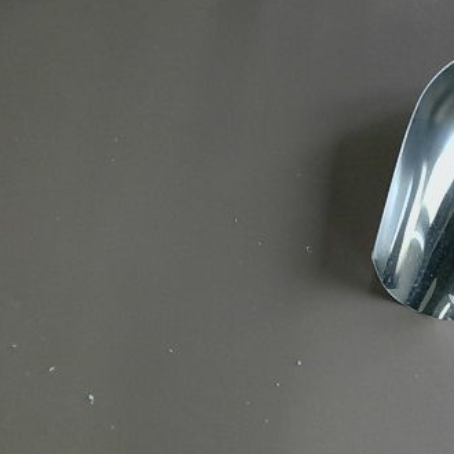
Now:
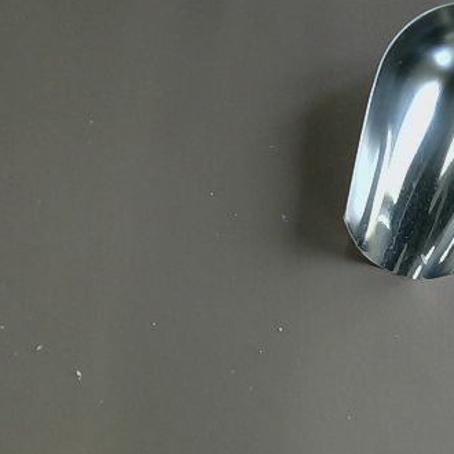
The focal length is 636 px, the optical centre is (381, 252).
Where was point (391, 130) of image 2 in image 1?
[425, 166]
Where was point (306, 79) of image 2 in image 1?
[337, 108]
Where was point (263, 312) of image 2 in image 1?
[282, 344]
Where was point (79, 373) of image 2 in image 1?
[91, 397]
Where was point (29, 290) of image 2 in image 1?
[44, 309]
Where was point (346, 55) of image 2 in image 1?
[379, 86]
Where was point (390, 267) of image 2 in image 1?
[414, 305]
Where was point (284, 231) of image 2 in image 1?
[307, 262]
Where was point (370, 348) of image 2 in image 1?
[390, 386]
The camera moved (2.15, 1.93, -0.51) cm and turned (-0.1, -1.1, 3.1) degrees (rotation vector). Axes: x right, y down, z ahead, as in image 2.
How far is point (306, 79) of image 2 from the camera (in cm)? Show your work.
In image 1: (337, 108)
Lens distortion: small
With the camera's turn undone = (337, 108) rotated by (0.1, 1.1, -3.1) degrees = (341, 109)
Disparity in x = 341 - 306 = 35 px
Pixels from centre = 341 - 381 = -40 px
Depth = (focal length * move right - pixels from centre * move ahead) / disparity = (636 * 2.15 - (-40) * (-0.51)) / 35 = (1367.4 - 20.4) / 35 = 1347 / 35 = 38.5 cm
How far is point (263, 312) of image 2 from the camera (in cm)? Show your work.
In image 1: (282, 344)
Lens distortion: small
With the camera's turn undone = (282, 344) rotated by (0.1, 1.1, -3.1) degrees = (300, 347)
Disparity in x = 300 - 263 = 37 px
Pixels from centre = 300 - 381 = -81 px
Depth = (focal length * move right - pixels from centre * move ahead) / disparity = (636 * 2.15 - (-81) * (-0.51)) / 37 = (1367.4 - 41.31) / 37 = 1326.09 / 37 = 35.8 cm
